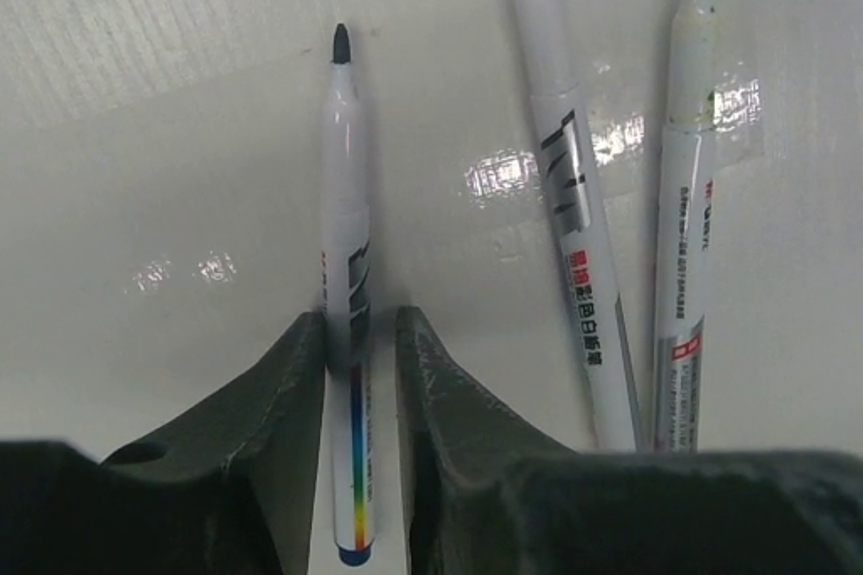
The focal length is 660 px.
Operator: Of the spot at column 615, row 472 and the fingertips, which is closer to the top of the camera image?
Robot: The fingertips are nearer the top of the camera image than the spot at column 615, row 472.
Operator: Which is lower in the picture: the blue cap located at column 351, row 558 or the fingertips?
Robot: In the picture, the blue cap located at column 351, row 558 appears lower than the fingertips.
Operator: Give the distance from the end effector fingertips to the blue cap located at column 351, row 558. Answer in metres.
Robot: I'd put it at 0.07 m.
